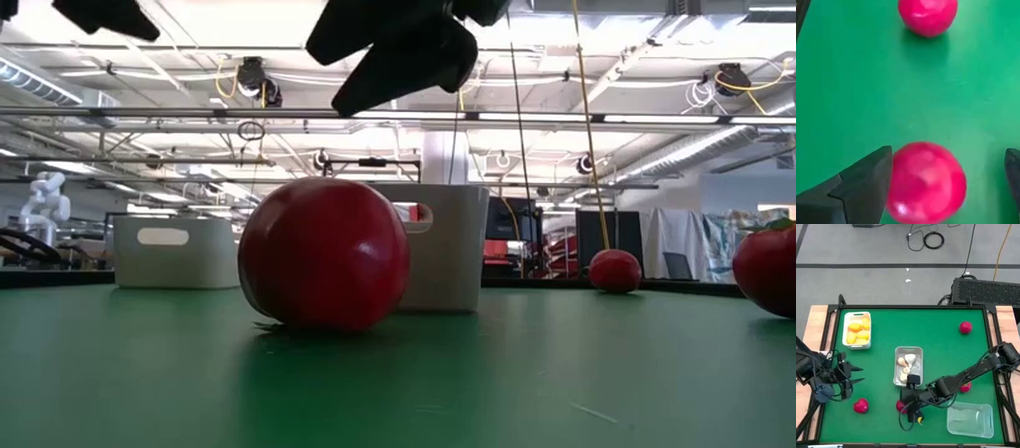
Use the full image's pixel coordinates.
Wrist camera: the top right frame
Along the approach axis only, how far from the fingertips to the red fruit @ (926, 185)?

1.1 in

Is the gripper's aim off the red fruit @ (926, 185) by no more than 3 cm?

no

